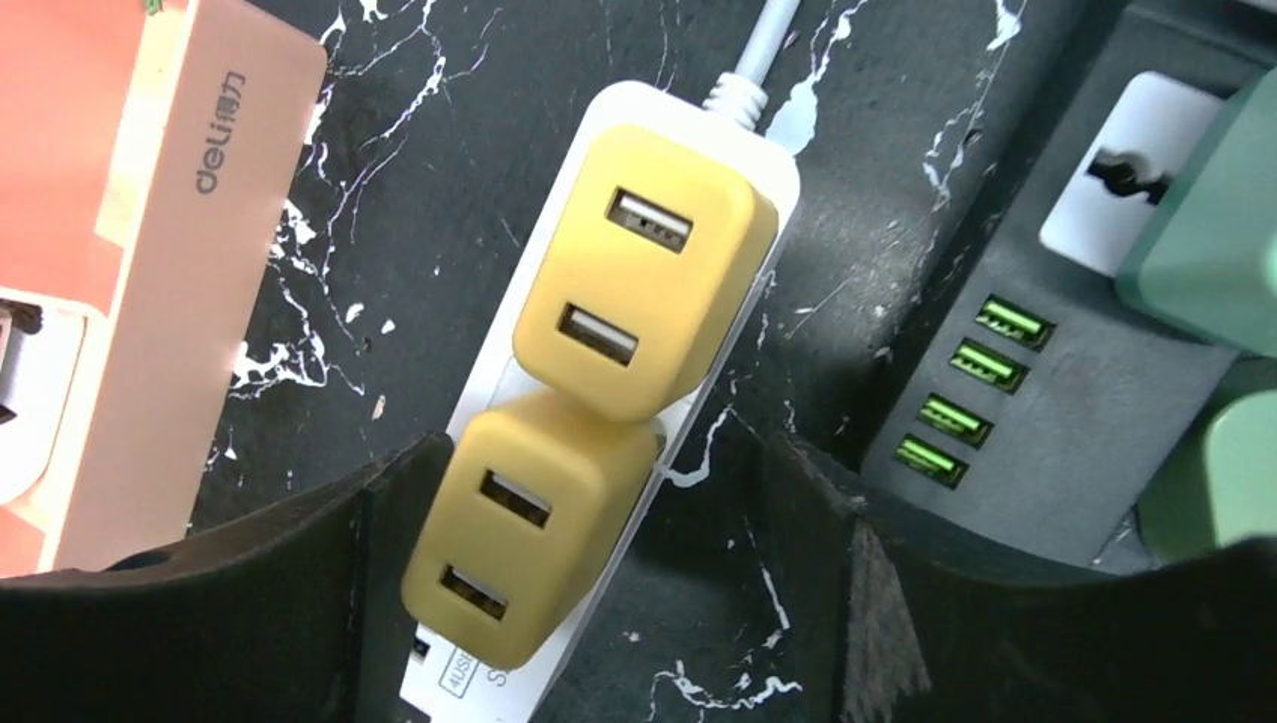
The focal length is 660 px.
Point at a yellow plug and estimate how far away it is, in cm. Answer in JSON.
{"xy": [663, 240], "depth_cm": 9.1}
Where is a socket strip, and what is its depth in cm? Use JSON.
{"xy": [454, 689], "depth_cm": 14.7}
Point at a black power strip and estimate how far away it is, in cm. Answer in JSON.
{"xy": [1057, 392], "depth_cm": 12.4}
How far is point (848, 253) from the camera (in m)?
0.16
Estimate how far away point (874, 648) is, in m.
0.08
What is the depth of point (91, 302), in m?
0.16
